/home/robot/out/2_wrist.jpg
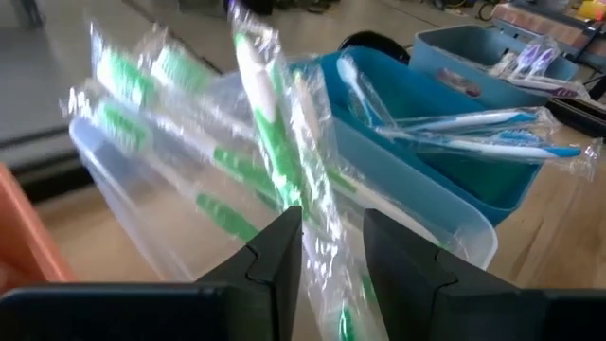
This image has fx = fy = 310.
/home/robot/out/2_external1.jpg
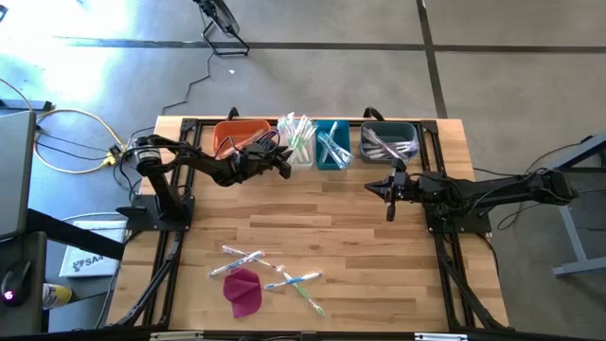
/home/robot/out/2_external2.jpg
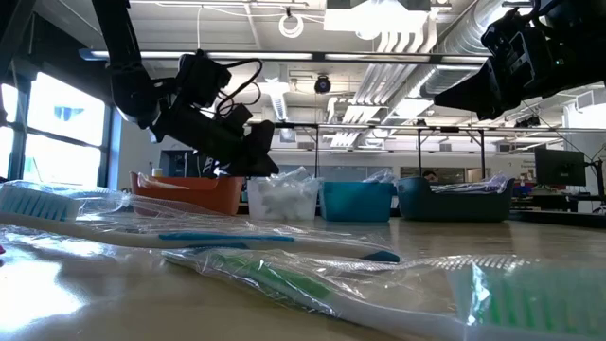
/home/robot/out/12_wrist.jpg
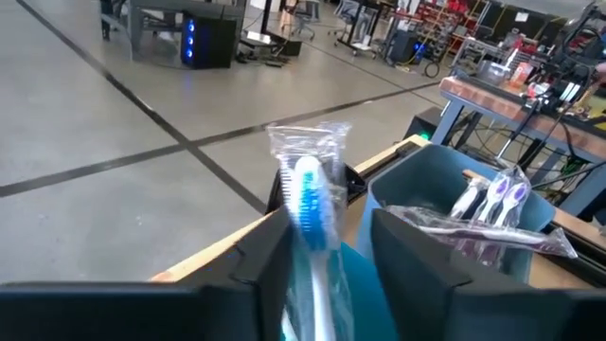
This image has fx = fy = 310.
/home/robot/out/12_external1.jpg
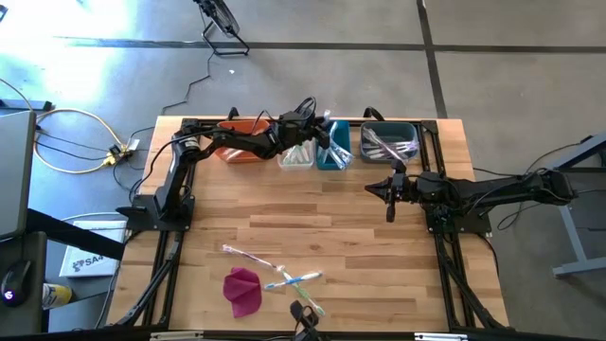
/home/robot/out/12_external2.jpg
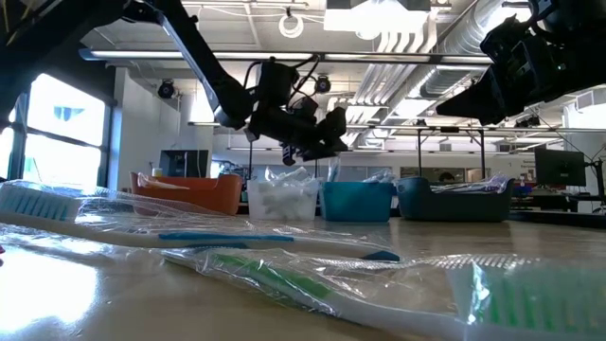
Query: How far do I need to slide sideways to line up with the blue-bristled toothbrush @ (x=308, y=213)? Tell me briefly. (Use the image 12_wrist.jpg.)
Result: About 0.9 centimeters left.
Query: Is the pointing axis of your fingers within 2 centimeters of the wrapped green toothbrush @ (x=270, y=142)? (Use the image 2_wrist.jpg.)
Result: No.
